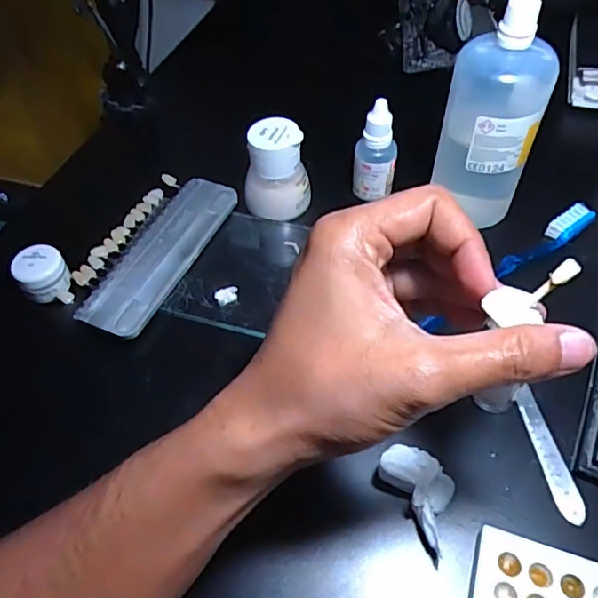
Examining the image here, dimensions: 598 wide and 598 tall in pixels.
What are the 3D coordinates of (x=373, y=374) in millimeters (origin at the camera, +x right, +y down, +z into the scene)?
(26, 26, 192)

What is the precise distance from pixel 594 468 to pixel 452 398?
0.484 ft

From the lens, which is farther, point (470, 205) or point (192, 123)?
point (192, 123)

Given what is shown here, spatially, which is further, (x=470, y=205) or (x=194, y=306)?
(x=470, y=205)

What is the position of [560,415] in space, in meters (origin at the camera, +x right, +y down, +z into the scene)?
(0.148, 0.066, 0.317)

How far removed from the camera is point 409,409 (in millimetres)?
192

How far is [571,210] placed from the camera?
1.318ft

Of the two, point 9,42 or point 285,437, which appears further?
point 9,42

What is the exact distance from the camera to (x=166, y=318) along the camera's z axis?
371 millimetres

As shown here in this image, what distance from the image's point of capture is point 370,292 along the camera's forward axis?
0.21 metres

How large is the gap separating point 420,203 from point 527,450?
167mm

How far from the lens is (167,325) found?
37.5 centimetres

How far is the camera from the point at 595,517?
0.28 m

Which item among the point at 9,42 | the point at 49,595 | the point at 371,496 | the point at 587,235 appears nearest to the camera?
the point at 49,595

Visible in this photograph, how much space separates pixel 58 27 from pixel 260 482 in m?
0.61

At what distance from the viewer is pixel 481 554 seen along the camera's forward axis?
265 millimetres

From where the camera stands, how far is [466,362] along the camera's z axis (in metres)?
0.19

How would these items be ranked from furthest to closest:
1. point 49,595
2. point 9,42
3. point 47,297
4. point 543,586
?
1. point 9,42
2. point 47,297
3. point 543,586
4. point 49,595

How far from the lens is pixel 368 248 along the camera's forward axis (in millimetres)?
213

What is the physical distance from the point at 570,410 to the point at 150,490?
0.24 m

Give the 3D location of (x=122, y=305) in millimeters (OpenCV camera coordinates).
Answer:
(-116, 4, 357)

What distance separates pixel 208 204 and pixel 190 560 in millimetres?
263

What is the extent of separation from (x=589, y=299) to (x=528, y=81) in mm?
143
